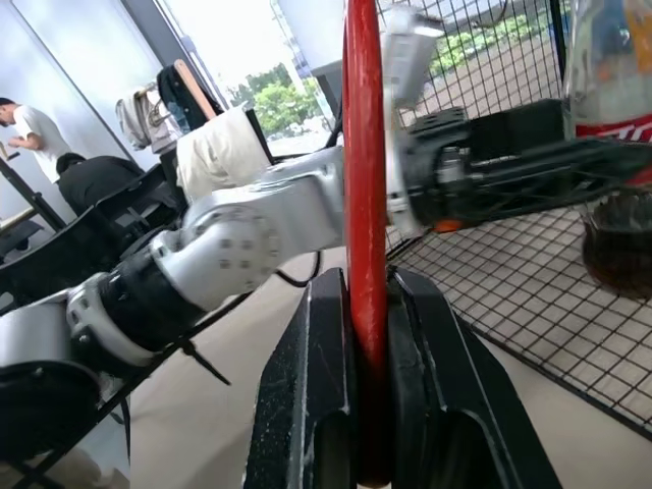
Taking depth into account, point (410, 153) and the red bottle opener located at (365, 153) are 12.6 centimetres apart.
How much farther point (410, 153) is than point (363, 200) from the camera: 11.8 centimetres.
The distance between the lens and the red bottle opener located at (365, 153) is 6.9 centimetres.
